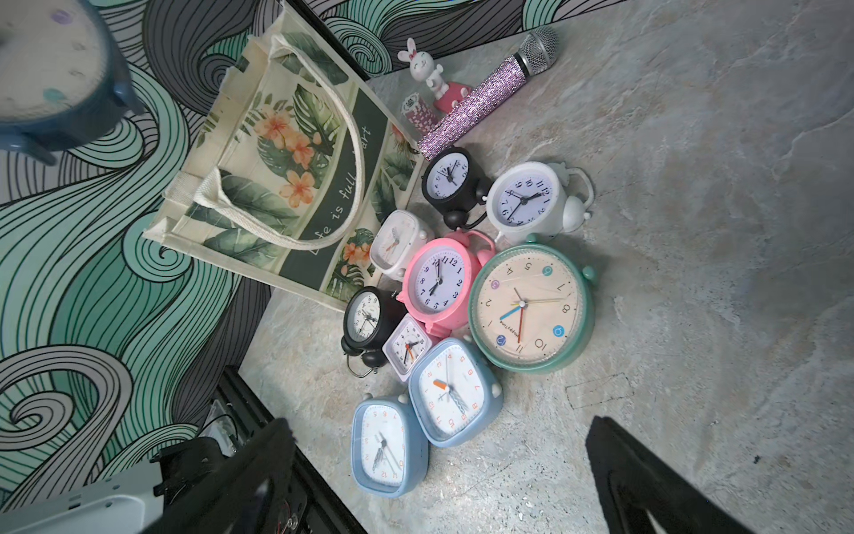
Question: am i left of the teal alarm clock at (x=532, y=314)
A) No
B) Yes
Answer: B

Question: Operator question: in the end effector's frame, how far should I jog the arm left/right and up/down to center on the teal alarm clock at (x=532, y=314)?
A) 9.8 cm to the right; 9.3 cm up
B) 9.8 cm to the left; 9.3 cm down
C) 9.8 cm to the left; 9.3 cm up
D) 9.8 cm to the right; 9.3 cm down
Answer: D

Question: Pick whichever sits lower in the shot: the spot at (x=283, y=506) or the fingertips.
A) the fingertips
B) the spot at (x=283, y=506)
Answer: B

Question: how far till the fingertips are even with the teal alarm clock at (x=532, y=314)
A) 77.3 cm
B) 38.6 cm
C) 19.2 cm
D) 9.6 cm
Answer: C

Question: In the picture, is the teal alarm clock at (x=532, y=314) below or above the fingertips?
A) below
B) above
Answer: B

